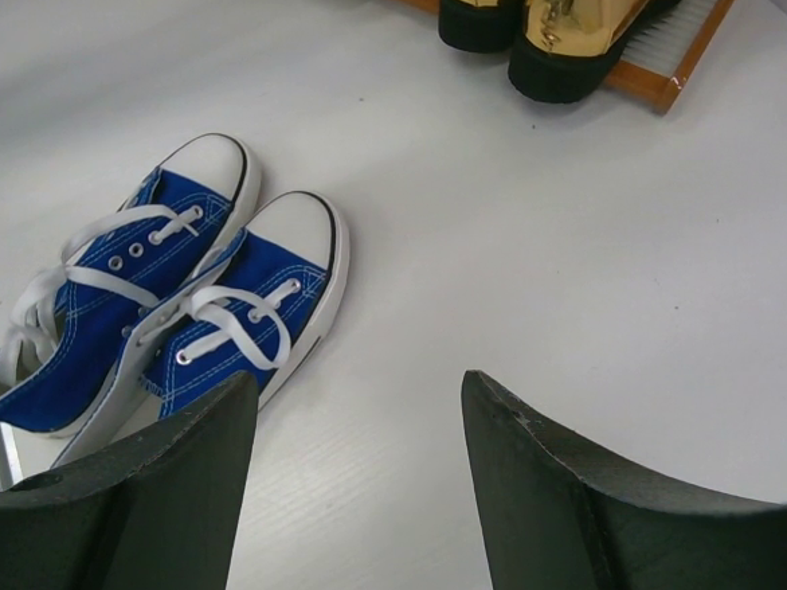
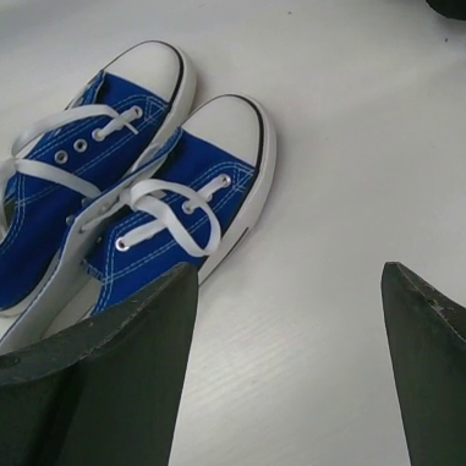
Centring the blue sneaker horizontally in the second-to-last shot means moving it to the right.
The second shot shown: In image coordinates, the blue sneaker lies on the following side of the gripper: left.
